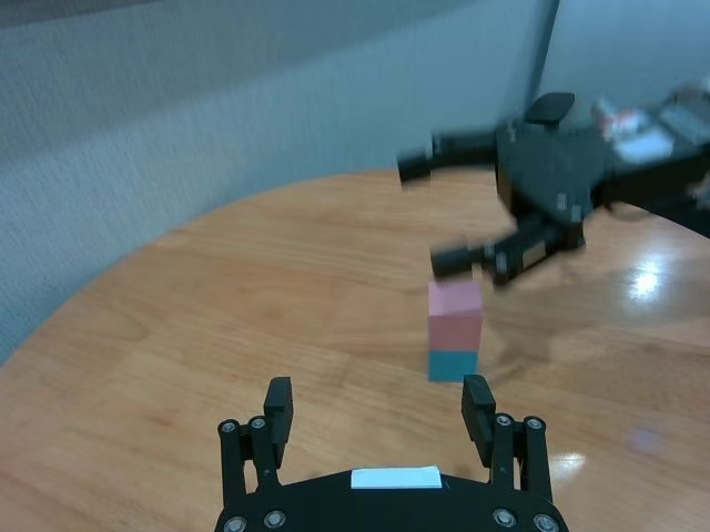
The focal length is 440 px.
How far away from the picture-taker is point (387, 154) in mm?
779

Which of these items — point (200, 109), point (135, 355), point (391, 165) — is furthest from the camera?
point (391, 165)

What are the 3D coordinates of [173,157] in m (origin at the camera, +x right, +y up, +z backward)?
(-0.186, 0.119, -0.458)

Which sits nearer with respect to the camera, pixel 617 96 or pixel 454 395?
pixel 454 395

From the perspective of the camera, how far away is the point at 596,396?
26.1 centimetres

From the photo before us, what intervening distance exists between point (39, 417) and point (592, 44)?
1332 millimetres

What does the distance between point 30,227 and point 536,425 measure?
0.42 m

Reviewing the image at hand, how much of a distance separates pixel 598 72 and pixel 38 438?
4.407ft

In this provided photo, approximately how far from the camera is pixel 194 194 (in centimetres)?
49.2

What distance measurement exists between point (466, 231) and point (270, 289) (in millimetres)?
192

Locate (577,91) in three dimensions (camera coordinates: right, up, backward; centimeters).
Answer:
(61.5, 48.5, -116.7)

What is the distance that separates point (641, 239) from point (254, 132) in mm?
427

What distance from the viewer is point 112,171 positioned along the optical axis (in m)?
0.41

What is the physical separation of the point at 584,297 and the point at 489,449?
23.6 cm

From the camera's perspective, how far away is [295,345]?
321 mm

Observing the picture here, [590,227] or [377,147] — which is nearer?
[590,227]

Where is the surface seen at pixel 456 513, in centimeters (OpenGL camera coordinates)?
(2.5, -5.8, -10.3)

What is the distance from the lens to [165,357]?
32.5cm

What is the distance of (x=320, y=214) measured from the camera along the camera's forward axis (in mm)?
471

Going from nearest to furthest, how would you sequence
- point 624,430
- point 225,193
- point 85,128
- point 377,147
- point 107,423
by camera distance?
point 624,430 < point 107,423 < point 85,128 < point 225,193 < point 377,147

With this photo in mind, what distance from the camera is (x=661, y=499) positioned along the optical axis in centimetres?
21.2

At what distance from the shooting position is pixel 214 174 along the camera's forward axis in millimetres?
505

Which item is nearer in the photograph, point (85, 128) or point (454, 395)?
point (454, 395)
